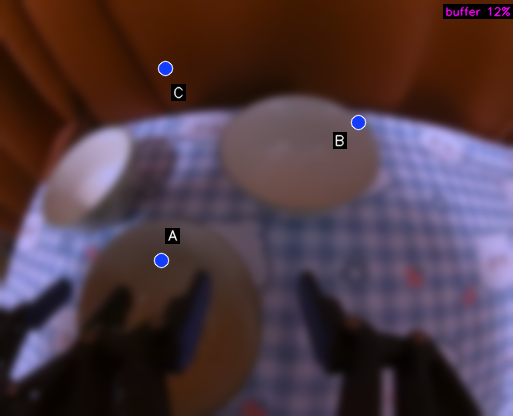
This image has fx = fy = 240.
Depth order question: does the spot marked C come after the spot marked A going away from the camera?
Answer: yes
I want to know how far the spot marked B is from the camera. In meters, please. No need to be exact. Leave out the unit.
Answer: 0.18
